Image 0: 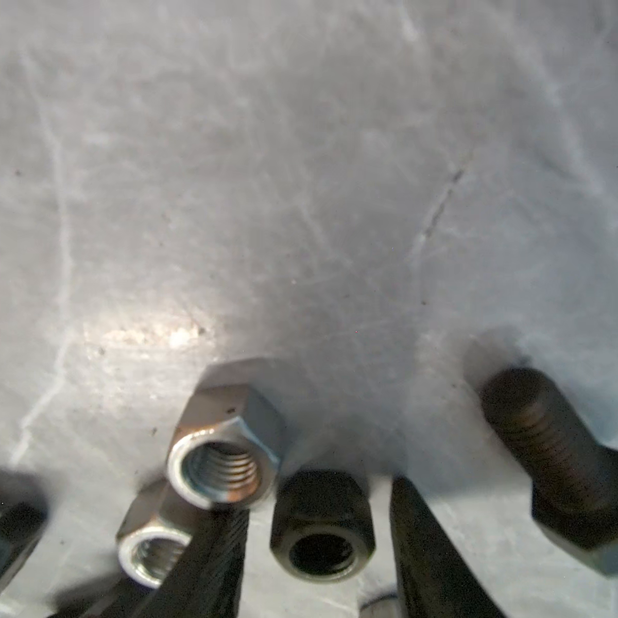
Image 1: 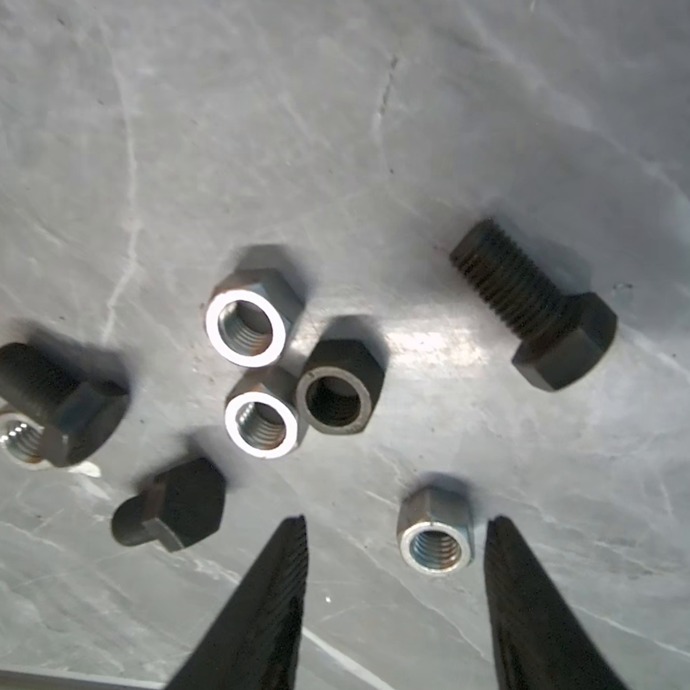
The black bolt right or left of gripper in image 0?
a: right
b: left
a: right
